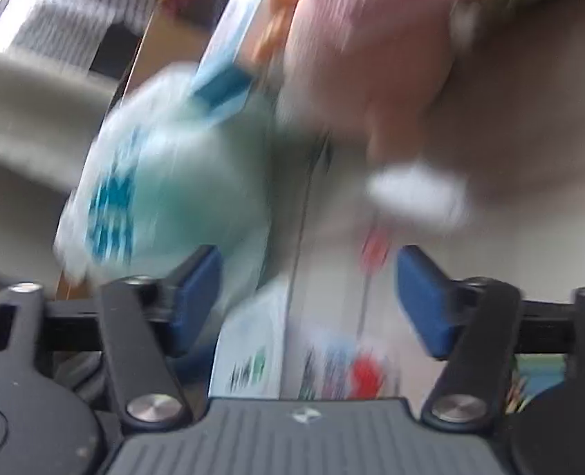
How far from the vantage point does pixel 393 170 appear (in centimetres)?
26.2

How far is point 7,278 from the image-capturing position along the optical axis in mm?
1071

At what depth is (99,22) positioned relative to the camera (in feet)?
4.04

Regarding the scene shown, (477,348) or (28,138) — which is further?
(28,138)

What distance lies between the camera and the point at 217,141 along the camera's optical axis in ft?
1.06

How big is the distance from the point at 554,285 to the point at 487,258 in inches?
1.40

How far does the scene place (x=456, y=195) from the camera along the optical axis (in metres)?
0.22

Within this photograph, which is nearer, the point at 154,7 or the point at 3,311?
the point at 3,311

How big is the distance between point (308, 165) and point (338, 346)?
0.441ft

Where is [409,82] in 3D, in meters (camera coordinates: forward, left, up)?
(0.205, -0.049, 0.064)

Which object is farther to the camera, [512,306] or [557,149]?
[557,149]

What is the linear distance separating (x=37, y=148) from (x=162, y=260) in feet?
3.00

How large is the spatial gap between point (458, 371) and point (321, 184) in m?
0.26

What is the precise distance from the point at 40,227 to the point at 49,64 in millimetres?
384

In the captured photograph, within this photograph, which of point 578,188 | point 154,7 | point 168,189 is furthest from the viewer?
point 154,7

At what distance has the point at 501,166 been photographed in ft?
0.65

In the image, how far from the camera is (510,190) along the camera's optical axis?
0.625 ft

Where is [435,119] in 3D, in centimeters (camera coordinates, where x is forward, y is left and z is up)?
(24.1, -7.0, 5.6)

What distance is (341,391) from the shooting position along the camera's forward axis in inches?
9.75

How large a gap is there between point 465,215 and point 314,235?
0.12m

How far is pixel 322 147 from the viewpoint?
1.099 ft

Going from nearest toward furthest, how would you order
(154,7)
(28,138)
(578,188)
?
(578,188), (28,138), (154,7)

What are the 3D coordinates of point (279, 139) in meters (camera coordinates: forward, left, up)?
(0.374, 0.010, 0.072)
